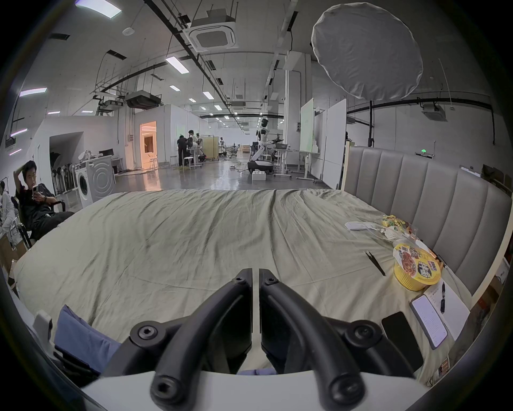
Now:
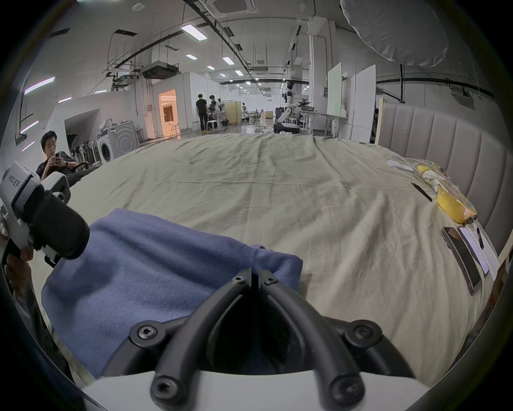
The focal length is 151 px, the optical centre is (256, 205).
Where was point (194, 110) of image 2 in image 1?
[172, 143]
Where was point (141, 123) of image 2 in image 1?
[121, 153]
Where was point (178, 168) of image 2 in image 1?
[136, 253]
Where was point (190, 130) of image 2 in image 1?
[168, 164]
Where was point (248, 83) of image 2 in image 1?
[226, 117]
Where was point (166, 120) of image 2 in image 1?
[146, 150]
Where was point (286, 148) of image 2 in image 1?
[238, 222]
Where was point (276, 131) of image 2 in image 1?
[249, 169]
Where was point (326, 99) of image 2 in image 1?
[299, 134]
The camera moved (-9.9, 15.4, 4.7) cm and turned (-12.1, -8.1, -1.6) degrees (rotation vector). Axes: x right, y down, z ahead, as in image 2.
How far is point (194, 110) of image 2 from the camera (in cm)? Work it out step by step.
In image 1: (172, 143)
Lens distortion: too large to triangulate
Estimated depth ≈ 561.1 cm
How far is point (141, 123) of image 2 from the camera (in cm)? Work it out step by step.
In image 1: (121, 153)
Lens distortion: too large to triangulate
Estimated depth ≈ 518.3 cm
